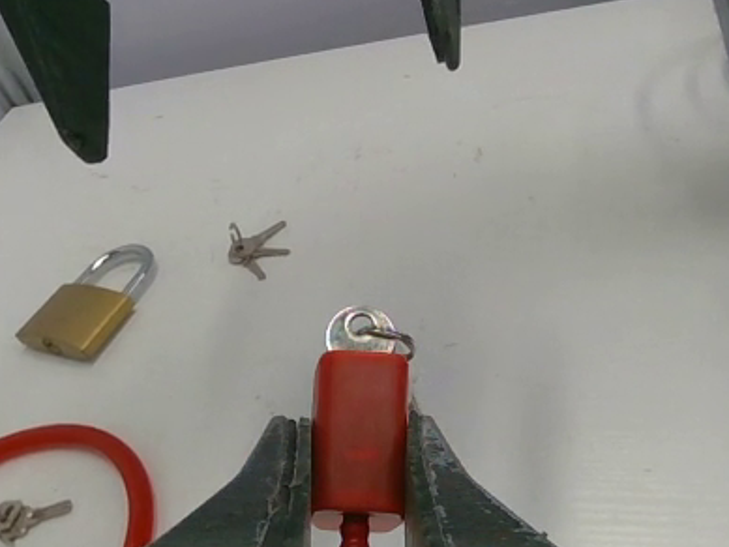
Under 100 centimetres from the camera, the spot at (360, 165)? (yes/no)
yes

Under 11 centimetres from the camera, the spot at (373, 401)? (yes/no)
no

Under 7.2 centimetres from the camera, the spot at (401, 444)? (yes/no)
no

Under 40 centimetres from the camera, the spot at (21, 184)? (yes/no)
no

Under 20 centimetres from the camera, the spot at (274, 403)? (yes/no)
no

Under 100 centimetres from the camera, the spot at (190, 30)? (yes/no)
yes

